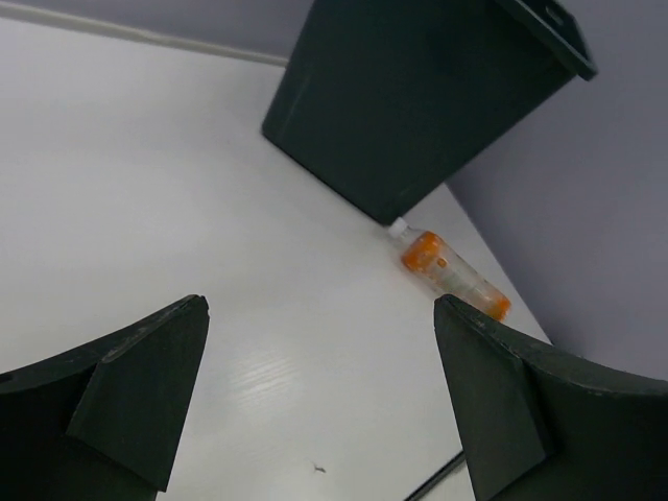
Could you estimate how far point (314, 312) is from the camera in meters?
0.497

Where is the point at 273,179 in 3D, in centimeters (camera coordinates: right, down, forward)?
(-9.0, -11.1, 58.3)

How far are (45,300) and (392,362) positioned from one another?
0.380 metres

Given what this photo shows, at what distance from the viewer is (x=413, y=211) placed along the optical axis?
0.725 meters

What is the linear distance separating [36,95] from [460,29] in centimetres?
47.3

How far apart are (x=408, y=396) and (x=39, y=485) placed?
18.84 inches

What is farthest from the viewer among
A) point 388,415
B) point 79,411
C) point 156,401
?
point 388,415

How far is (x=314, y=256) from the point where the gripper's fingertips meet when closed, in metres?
0.397

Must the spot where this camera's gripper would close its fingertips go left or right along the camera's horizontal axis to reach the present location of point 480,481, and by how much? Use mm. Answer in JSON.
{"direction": "right", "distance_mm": 43}

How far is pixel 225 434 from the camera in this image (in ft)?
1.228

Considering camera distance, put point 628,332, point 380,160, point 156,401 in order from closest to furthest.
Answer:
point 156,401, point 380,160, point 628,332

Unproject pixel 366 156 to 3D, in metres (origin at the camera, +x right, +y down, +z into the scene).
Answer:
(0.042, -0.141, 0.573)

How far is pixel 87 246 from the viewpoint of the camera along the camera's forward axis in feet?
1.302

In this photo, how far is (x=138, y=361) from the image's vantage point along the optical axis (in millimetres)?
97

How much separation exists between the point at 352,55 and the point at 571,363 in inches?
18.94

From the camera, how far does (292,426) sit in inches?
16.16

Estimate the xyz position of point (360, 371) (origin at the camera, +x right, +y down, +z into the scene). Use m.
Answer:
(0.028, 0.137, 0.488)

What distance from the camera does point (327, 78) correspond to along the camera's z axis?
20.38 inches

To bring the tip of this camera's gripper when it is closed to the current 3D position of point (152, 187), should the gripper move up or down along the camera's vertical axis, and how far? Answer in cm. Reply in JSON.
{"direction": "up", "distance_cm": 9.6}

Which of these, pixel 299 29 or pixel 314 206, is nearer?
pixel 314 206

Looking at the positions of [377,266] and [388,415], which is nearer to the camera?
[388,415]

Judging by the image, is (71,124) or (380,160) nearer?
(71,124)

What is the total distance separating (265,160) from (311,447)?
15.31 inches

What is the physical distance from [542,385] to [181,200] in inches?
18.61

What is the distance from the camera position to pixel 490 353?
0.319 ft

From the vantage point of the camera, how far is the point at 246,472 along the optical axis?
36.7cm

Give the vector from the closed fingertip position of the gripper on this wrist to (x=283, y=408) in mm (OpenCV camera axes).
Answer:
(-49, 139, 265)
